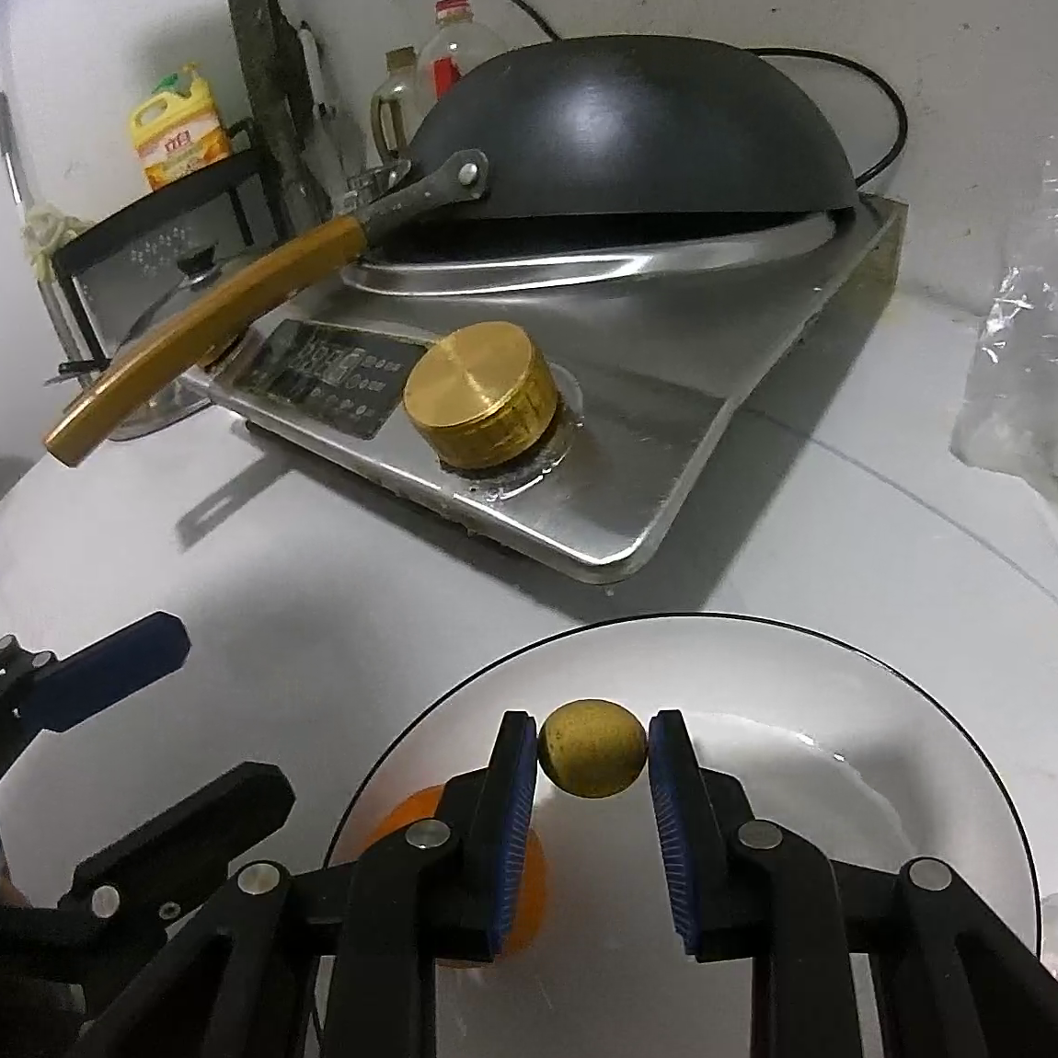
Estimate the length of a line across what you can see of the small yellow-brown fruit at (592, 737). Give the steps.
Actual size: about 2.3 cm
Edge pixels: (592, 699), (592, 799)
Size in the image = 799 - 699 = 100 px
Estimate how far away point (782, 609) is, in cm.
19.3
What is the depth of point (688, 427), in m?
0.143
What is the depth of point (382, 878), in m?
0.067
